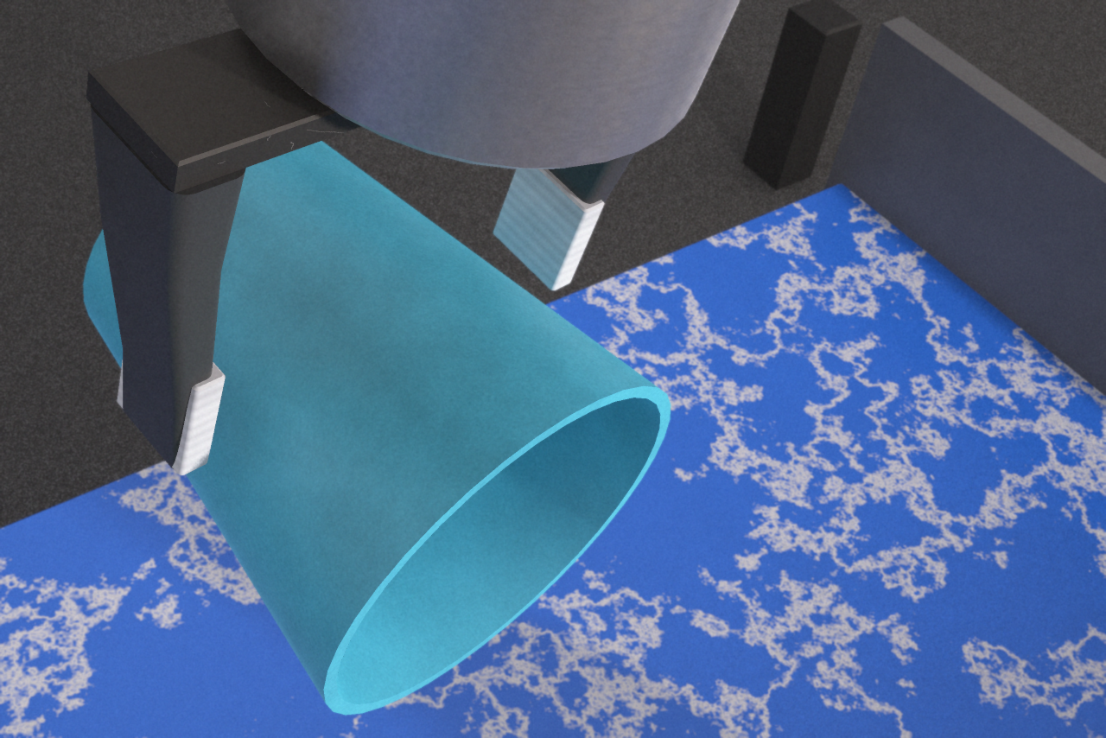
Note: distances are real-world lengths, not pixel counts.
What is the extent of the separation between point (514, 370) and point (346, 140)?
5.767 feet

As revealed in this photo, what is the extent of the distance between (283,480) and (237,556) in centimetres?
3.2

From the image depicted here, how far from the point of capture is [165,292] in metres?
0.23

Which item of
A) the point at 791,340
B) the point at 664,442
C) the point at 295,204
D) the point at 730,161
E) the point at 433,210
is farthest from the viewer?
the point at 730,161

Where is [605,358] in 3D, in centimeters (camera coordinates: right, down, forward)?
(1.0, -0.2, 29.1)

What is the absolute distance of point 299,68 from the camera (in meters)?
0.22

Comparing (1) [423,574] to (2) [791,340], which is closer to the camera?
(1) [423,574]

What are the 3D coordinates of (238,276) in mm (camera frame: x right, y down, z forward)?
(-61, -18, 290)

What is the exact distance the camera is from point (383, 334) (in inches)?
10.96

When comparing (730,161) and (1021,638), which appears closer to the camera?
(1021,638)

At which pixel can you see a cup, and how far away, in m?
(397,429), 0.268 m

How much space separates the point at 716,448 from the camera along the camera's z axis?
0.83m

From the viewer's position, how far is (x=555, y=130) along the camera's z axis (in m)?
0.22

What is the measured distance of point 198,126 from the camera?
0.21 m

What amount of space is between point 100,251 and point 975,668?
0.56 meters

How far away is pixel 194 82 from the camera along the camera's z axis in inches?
8.60

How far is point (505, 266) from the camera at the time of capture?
72.99 inches

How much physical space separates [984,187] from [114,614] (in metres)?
0.57
